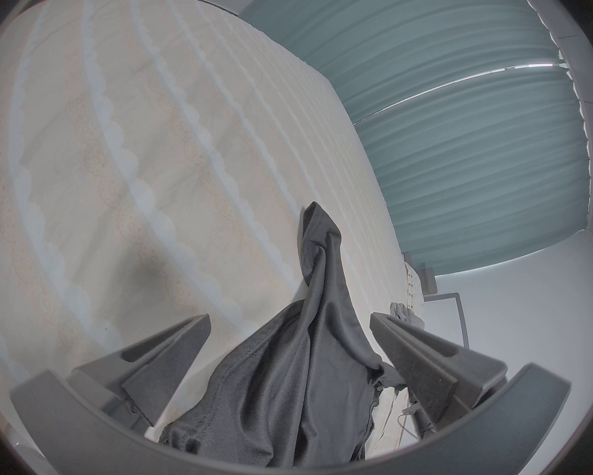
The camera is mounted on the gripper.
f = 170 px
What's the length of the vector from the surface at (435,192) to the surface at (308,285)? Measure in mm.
1583
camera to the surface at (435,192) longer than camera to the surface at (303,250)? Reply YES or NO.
YES.
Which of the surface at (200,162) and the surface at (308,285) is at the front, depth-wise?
surface at (200,162)
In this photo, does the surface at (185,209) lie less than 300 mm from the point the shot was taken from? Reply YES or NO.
YES.
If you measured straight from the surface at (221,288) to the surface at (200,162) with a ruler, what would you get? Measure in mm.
112
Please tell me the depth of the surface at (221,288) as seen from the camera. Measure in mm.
133
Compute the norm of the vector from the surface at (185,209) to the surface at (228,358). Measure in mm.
124
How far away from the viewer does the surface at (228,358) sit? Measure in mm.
117
